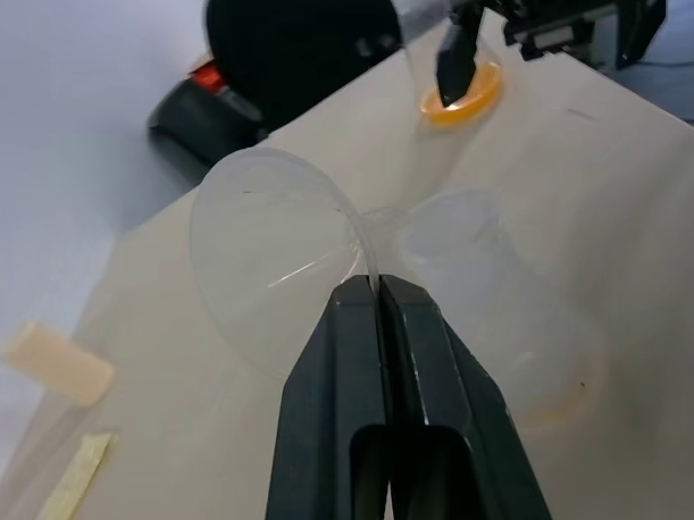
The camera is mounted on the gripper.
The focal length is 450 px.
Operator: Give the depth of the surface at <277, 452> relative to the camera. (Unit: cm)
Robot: 5.9 cm
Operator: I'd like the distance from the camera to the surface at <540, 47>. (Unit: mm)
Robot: 276 mm
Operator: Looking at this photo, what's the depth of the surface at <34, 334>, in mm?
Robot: 499 mm
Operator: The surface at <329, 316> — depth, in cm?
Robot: 7.3 cm
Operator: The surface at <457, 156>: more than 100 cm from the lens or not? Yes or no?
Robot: no
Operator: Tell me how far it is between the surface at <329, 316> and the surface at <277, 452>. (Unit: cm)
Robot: 2.3 cm
